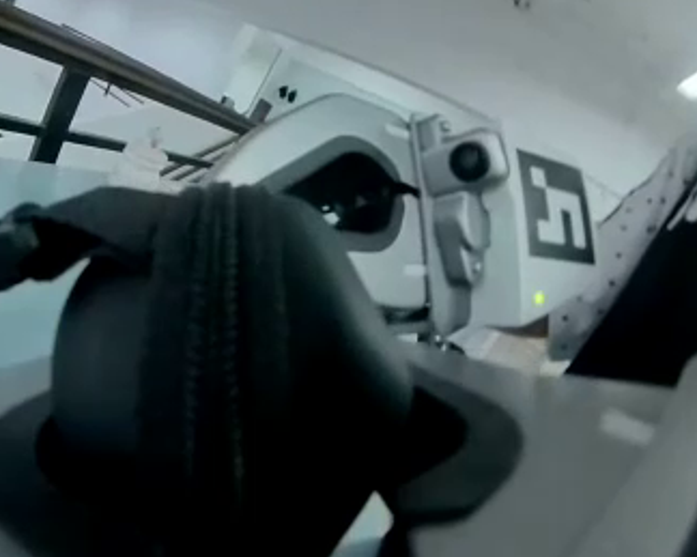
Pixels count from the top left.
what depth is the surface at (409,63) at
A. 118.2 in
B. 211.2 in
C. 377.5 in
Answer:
A
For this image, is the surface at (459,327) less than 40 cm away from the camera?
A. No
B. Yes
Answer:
B
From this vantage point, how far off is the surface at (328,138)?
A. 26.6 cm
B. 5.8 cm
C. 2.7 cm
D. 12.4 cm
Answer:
D
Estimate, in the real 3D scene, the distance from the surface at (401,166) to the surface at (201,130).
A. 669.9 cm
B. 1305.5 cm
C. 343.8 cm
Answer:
C
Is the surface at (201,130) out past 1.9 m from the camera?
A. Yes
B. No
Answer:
A
